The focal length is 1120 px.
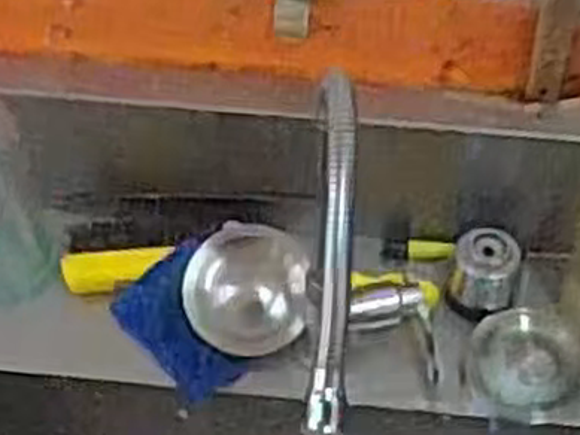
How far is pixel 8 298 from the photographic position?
759 millimetres

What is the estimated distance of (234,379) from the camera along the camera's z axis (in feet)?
2.441

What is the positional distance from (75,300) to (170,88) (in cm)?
16.1

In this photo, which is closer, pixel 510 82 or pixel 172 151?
pixel 510 82

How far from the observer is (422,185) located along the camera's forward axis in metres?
0.781

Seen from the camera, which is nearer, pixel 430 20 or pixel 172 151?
pixel 430 20

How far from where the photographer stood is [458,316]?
739mm

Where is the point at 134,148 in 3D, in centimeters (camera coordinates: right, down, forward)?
(-10.6, -4.7, 77.6)

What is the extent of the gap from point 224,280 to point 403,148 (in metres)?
0.158

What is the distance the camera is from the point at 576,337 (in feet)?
2.324

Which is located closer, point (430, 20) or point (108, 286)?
point (430, 20)

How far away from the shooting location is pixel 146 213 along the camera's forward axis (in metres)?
0.788

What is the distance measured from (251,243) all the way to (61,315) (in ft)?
0.496

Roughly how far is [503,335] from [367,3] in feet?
0.738

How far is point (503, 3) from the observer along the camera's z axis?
664 mm

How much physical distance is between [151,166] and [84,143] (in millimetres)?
48

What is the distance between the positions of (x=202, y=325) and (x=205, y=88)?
0.158 metres

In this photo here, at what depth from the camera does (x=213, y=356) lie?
74.4 centimetres

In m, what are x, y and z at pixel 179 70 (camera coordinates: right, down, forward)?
(-0.073, -0.098, 0.757)

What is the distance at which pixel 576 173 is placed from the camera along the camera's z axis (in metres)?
0.749

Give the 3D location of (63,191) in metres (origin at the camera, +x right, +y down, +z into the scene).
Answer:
(-0.153, -0.017, 0.767)
